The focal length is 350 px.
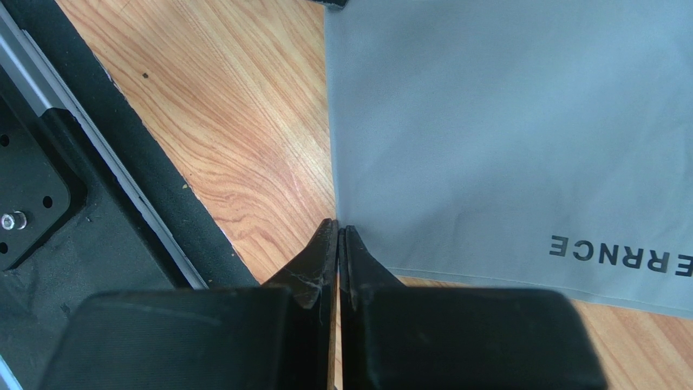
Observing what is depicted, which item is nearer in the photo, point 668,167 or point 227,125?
point 668,167

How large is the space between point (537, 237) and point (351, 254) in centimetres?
8.0

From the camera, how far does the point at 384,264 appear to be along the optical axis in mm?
150

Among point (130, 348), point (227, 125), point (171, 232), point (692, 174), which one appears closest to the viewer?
point (130, 348)

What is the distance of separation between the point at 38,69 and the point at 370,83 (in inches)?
7.50

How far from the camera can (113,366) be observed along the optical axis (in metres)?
0.030

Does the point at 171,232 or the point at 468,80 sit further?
the point at 171,232

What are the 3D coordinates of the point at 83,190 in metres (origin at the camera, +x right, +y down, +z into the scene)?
(-0.135, -0.002, 0.180)

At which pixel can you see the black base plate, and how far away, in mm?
(49,179), 175 mm

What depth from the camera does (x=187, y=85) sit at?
0.547 feet

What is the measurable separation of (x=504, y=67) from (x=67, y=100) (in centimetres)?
23.3

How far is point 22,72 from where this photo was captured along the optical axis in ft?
0.617

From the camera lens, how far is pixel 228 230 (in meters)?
0.167

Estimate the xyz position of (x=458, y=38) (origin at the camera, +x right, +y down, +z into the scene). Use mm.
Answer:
(46, -61, 137)

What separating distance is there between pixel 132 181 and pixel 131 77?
0.058m

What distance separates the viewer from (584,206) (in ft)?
0.432

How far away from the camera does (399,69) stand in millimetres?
143

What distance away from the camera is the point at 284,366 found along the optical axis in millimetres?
38
